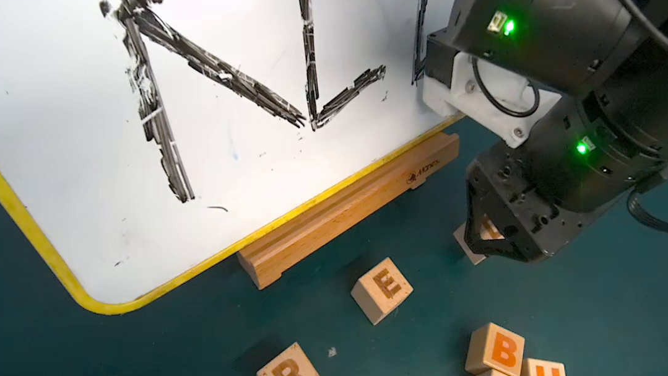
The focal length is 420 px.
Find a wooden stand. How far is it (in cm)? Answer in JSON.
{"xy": [270, 254], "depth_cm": 25.1}
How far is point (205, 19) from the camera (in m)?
0.184
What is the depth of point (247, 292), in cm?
29.2
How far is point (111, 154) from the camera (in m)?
0.183
